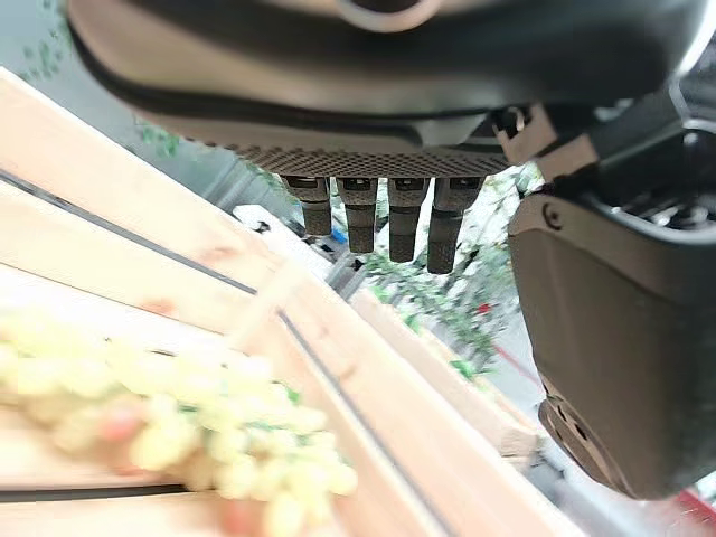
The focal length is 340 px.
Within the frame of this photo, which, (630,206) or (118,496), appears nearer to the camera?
(630,206)

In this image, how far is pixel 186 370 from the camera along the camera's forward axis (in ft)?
0.787

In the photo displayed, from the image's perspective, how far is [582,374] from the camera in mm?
75

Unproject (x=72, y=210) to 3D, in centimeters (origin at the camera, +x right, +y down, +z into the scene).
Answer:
(-27.2, -6.2, 30.3)

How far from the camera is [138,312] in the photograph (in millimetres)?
373

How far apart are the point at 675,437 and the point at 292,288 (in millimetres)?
446

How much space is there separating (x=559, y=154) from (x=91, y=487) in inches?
9.99

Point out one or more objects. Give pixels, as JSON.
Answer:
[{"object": "grapes", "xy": [169, 421]}]

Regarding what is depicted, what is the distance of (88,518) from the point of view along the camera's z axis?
158 millimetres

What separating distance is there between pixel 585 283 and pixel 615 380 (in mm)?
22

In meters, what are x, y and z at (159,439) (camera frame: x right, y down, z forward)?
(-0.124, 0.091, 0.194)

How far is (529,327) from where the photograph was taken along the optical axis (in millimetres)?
86

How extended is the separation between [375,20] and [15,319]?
0.873 feet

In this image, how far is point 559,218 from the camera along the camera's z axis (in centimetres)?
6.1

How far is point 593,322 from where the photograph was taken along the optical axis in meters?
0.065

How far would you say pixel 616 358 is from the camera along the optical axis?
0.064 m

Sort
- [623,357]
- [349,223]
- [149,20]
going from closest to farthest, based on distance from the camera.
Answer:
[149,20]
[623,357]
[349,223]

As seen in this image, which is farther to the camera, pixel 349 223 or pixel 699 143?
pixel 349 223
